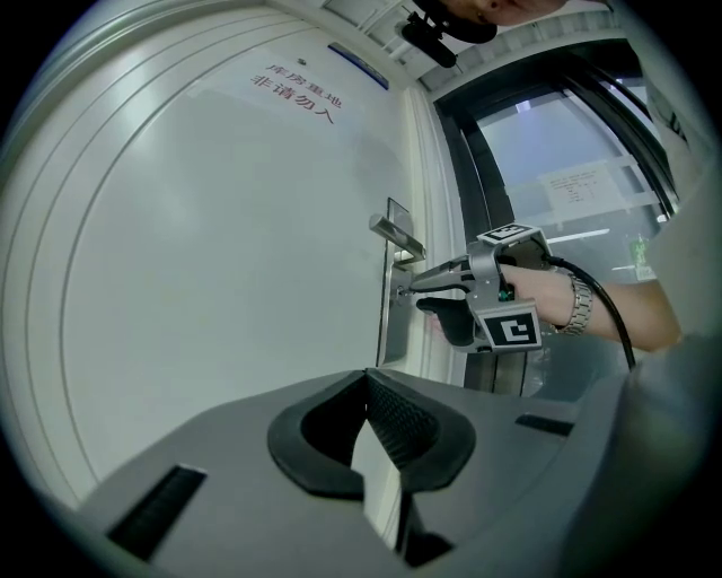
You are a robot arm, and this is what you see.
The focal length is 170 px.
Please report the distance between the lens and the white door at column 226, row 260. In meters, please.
roughly 0.153 m
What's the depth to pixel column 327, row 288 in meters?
roughly 0.230 m
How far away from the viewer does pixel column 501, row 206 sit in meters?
roughly 0.558 m
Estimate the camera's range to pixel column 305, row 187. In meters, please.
roughly 0.218 m
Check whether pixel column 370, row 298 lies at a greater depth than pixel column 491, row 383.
no
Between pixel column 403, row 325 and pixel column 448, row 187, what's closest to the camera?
pixel column 403, row 325
